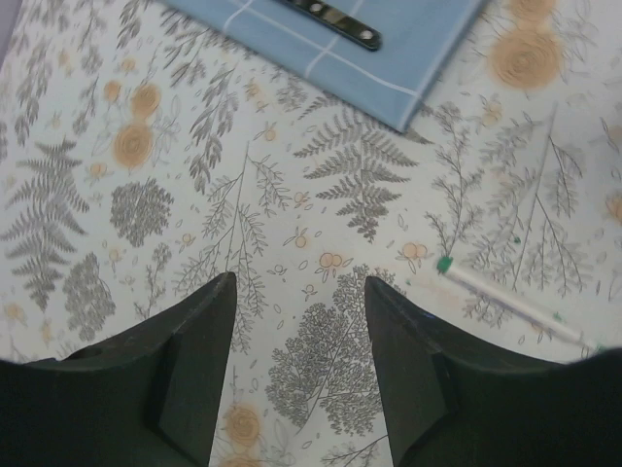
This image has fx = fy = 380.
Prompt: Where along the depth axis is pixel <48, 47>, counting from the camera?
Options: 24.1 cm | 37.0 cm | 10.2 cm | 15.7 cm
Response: 37.0 cm

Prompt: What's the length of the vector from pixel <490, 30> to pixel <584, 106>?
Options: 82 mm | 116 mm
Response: 82 mm

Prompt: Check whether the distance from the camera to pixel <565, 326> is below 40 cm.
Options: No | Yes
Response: Yes

